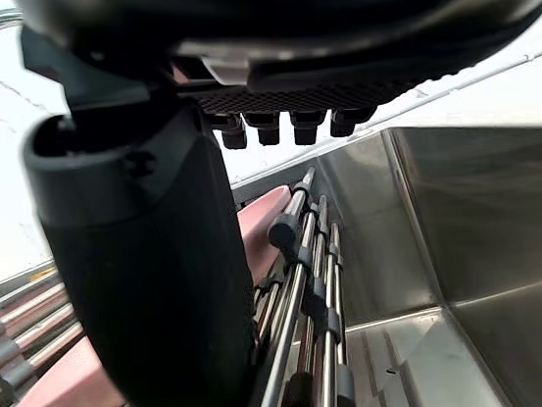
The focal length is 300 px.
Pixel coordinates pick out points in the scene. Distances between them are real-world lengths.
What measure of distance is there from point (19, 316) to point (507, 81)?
1.837ft

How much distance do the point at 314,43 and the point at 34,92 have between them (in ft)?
2.105

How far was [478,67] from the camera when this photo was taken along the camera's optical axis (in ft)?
1.228

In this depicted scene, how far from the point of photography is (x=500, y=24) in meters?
0.047

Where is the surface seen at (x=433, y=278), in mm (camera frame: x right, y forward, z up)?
(175, 315, -80)

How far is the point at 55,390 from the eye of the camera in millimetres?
132

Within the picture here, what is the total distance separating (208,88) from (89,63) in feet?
0.074

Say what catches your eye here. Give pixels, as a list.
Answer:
- pink plate [260,223]
- rack bars [304,281]

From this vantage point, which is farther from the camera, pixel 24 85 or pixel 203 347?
pixel 24 85

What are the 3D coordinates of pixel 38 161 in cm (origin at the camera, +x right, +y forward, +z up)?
(-3.3, 4.3, 0.6)

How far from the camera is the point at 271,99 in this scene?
7.5 cm

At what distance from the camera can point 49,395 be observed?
13.3cm

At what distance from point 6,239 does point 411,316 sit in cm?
74.1

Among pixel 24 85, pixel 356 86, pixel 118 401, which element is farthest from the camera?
pixel 24 85

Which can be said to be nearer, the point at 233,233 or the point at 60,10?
the point at 60,10

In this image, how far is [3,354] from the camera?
0.200 meters

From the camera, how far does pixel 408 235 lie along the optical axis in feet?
1.030

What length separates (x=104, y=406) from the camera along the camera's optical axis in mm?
118
